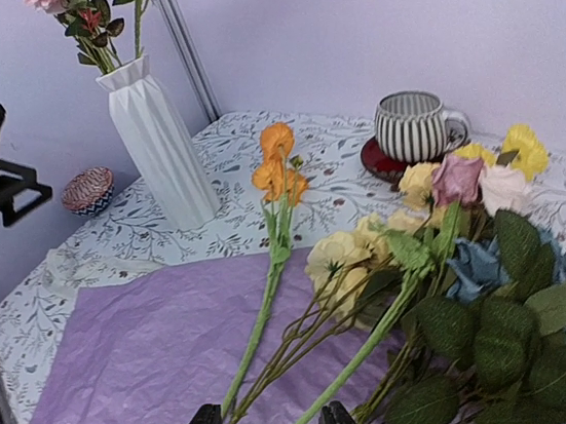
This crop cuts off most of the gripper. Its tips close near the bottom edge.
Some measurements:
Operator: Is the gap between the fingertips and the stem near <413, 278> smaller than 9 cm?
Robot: No.
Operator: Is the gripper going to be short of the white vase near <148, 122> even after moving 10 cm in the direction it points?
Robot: Yes.
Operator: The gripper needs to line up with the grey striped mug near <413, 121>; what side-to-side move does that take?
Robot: Right: 17.7 cm.
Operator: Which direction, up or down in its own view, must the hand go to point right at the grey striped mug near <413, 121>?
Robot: Up.
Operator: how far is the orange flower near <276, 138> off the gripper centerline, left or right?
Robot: Right: 1.8 cm.
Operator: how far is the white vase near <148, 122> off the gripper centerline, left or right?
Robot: Left: 13.6 cm.
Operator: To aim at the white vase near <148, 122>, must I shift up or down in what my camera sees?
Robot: Up.
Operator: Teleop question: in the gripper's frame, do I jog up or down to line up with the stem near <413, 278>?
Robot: Down.
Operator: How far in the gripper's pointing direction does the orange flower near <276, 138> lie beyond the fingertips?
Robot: 44.6 cm.
